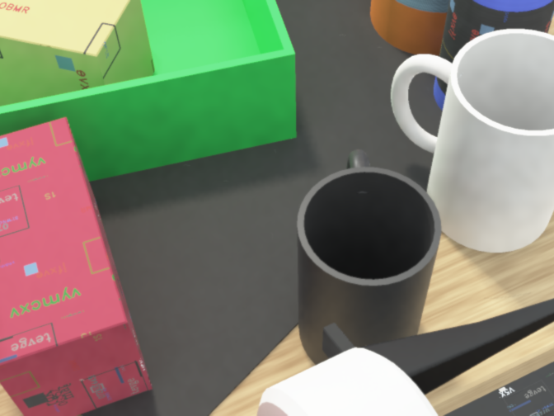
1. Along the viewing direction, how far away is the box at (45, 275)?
Approximately 39.5 centimetres
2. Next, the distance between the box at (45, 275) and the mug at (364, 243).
Approximately 16.7 centimetres
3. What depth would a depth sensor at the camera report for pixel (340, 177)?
Approximately 39.4 centimetres
